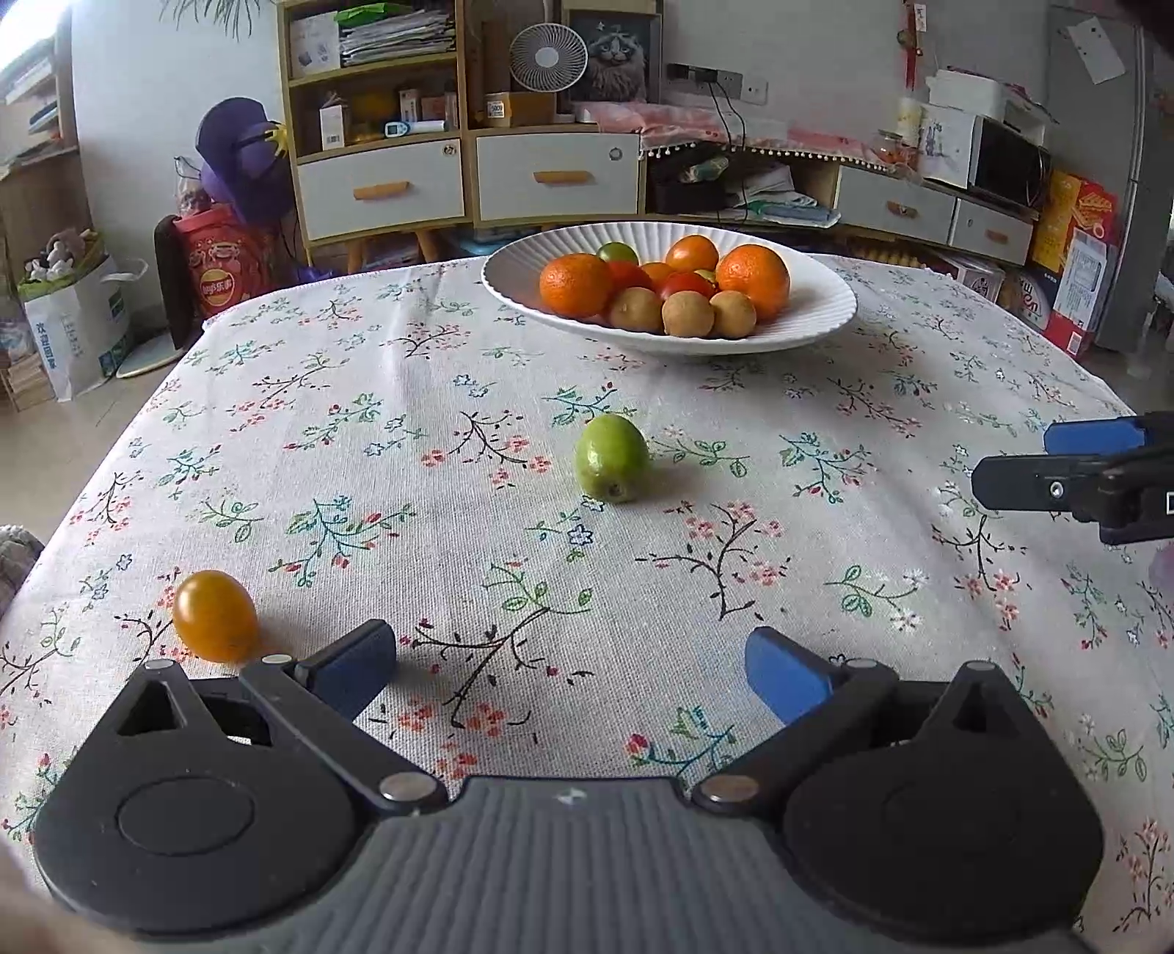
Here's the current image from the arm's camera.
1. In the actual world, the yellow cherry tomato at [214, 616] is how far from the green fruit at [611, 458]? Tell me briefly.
Around 0.139 m.
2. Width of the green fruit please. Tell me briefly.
Around 0.027 m across.
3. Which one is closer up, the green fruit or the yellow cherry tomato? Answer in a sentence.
It's the yellow cherry tomato.
